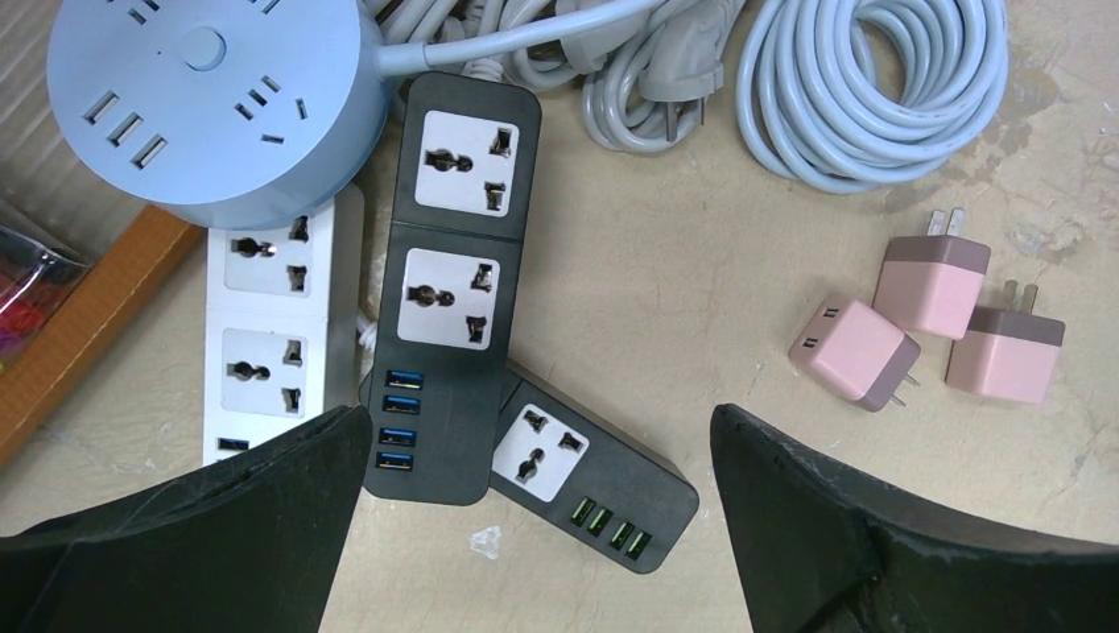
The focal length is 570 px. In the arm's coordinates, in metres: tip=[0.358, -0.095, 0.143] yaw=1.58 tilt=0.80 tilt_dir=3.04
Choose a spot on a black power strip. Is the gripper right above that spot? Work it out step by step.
Black power strip: at (450, 282)
Where the gripper would land: (521, 370)
Offset right in the image ~ -0.028 m
Offset up in the image ~ 0.036 m
Image right, in the arm's axes = (cos(yaw), sin(yaw)) = (cos(1.58), sin(1.58)) = (-0.009, 1.000)
Image up, in the arm's axes = (-sin(yaw), cos(yaw)) = (-1.000, -0.009)
Move = offset right * image right + offset up * image up = -0.028 * (-0.009, 1.000) + 0.036 * (-1.000, -0.009) = (-0.036, -0.028) m
New position = tip + move = (0.358, -0.095) + (-0.036, -0.028) = (0.322, -0.123) m
Length of the move = sqrt((-0.036)**2 + (-0.028)**2) = 0.046 m
Lined up (within 0.02 m)? 0.046 >= 0.02, so no
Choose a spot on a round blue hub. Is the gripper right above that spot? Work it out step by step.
Round blue hub: at (205, 99)
Where the gripper would land: (521, 370)
Offset right in the image ~ -0.108 m
Offset up in the image ~ 0.096 m
Image right, in the arm's axes = (cos(yaw), sin(yaw)) = (cos(1.58), sin(1.58)) = (-0.009, 1.000)
Image up, in the arm's axes = (-sin(yaw), cos(yaw)) = (-1.000, -0.009)
Move = offset right * image right + offset up * image up = -0.108 * (-0.009, 1.000) + 0.096 * (-1.000, -0.009) = (-0.095, -0.109) m
New position = tip + move = (0.358, -0.095) + (-0.095, -0.109) = (0.263, -0.204) m
Length of the move = sqrt((-0.095)**2 + (-0.109)**2) = 0.145 m
Lined up (within 0.02 m)? 0.145 >= 0.02, so no
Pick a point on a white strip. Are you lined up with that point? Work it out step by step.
White strip: at (269, 331)
Where the gripper would land: (521, 370)
Offset right in the image ~ -0.100 m
Offset up in the image ~ 0.017 m
Image right, in the arm's axes = (cos(yaw), sin(yaw)) = (cos(1.58), sin(1.58)) = (-0.009, 1.000)
Image up, in the arm's axes = (-sin(yaw), cos(yaw)) = (-1.000, -0.009)
Move = offset right * image right + offset up * image up = -0.100 * (-0.009, 1.000) + 0.017 * (-1.000, -0.009) = (-0.016, -0.100) m
New position = tip + move = (0.358, -0.095) + (-0.016, -0.100) = (0.342, -0.195) m
Length of the move = sqrt((-0.016)**2 + (-0.100)**2) = 0.101 m
Lined up (within 0.02 m)? 0.101 >= 0.02, so no
